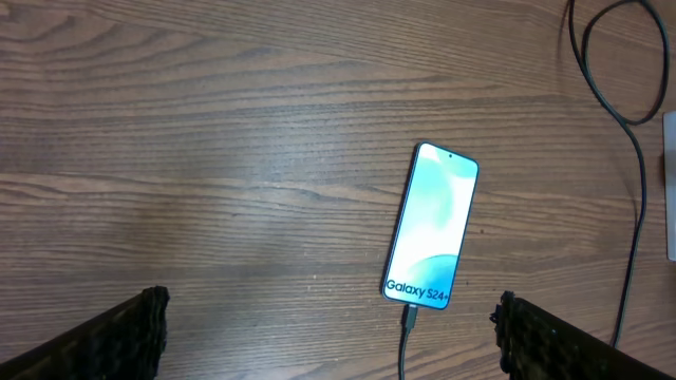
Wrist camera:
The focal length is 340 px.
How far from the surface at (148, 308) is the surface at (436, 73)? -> Roughly 34.7 cm.
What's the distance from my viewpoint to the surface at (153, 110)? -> Roughly 27.3 cm from the viewpoint.
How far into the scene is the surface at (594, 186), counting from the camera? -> The depth is 42.5 cm.
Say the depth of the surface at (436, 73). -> Somewhere near 35.8 cm.
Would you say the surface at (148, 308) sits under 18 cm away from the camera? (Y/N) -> Y.
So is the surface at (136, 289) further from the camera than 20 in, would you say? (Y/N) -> N.
